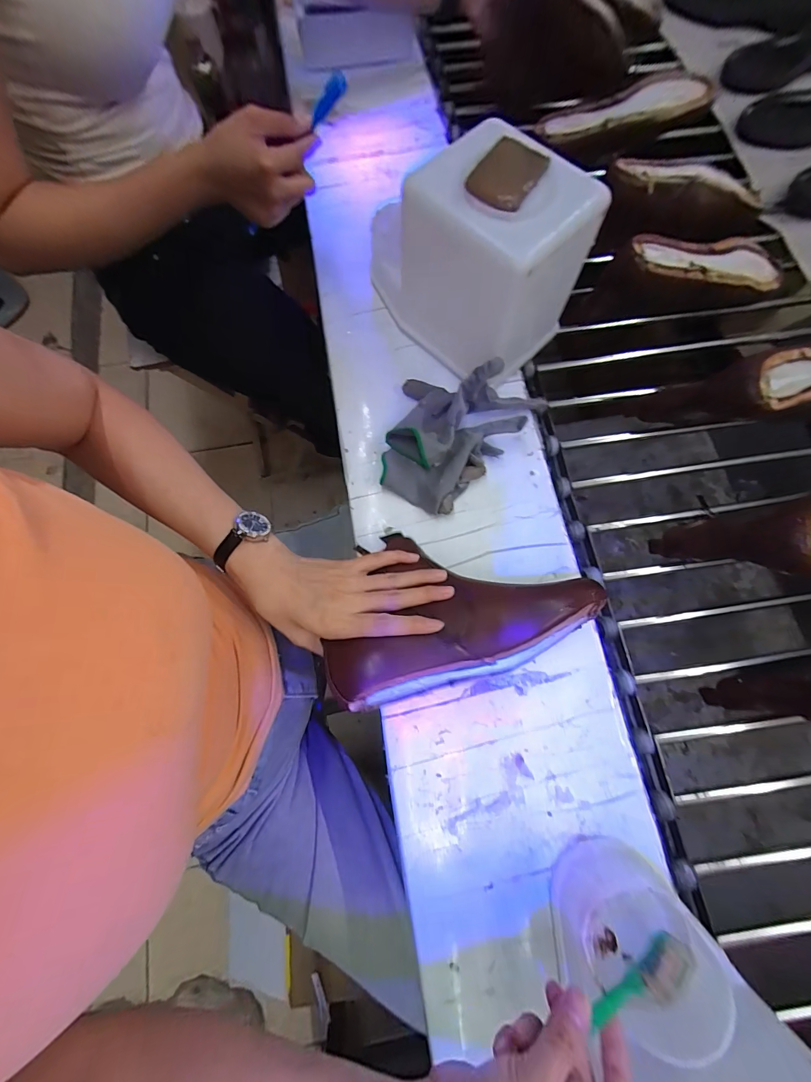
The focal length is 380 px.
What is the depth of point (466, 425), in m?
0.377
